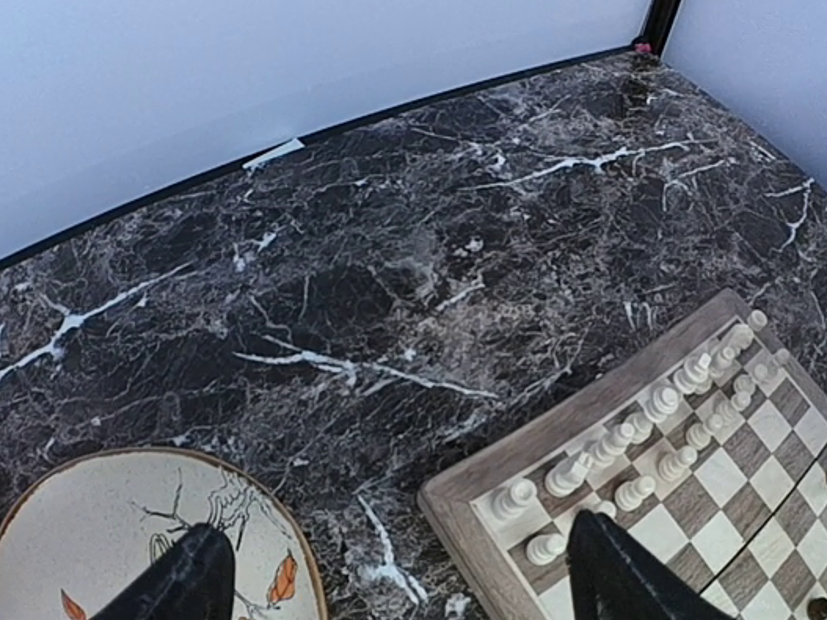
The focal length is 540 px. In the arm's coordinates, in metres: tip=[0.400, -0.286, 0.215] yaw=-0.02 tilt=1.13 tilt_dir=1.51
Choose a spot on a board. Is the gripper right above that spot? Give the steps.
Board: at (750, 504)
Where the gripper would land: (372, 614)
Error right in the picture ≈ 0.228 m
Error up in the picture ≈ 0.036 m
Picture right, in the arm's axes = (cos(yaw), sin(yaw)) = (cos(-0.02), sin(-0.02)) = (1.000, -0.020)
Picture up, in the arm's axes = (-sin(yaw), cos(yaw)) = (0.020, 1.000)
Move = error right × picture right + error up × picture up = 0.228 × (1.000, -0.020) + 0.036 × (0.020, 1.000) = (0.229, 0.031) m
New position = tip + move = (0.400, -0.286) + (0.229, 0.031) = (0.629, -0.255) m
Length of the move = √(0.229² + 0.031²) = 0.231 m
Lined up (within 0.02 m)? 0.231 ≥ 0.02, so no
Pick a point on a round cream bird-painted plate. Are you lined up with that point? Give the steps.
Round cream bird-painted plate: at (109, 512)
Where the gripper would land: (372, 614)
Error right in the picture ≈ -0.151 m
Error up in the picture ≈ 0.041 m
Picture right, in the arm's axes = (cos(yaw), sin(yaw)) = (cos(-0.02), sin(-0.02)) = (1.000, -0.020)
Picture up, in the arm's axes = (-sin(yaw), cos(yaw)) = (0.020, 1.000)
Move = error right × picture right + error up × picture up = -0.151 × (1.000, -0.020) + 0.041 × (0.020, 1.000) = (-0.150, 0.044) m
New position = tip + move = (0.400, -0.286) + (-0.150, 0.044) = (0.250, -0.242) m
Length of the move = √((-0.150)² + 0.044²) = 0.156 m
Lined up (within 0.02 m)? 0.156 ≥ 0.02, so no
